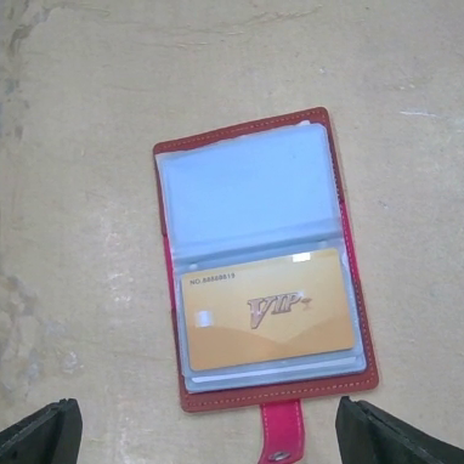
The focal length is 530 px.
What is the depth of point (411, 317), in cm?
27.5
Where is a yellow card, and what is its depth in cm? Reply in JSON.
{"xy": [265, 306], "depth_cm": 27.9}
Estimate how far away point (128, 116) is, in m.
0.330
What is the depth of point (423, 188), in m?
0.286
